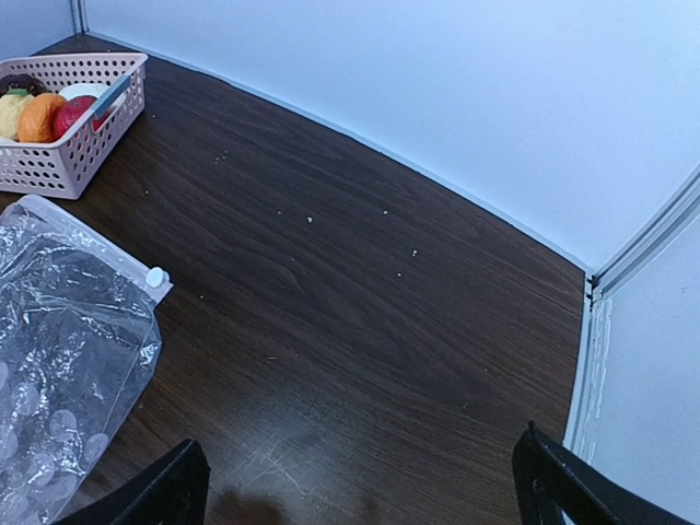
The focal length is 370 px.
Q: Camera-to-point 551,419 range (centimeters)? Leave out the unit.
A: 29.6
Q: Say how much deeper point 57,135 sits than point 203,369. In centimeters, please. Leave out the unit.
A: 4.6
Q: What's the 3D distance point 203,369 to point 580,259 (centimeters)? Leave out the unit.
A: 47.5
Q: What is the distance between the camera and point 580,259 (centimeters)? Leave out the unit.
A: 45.0
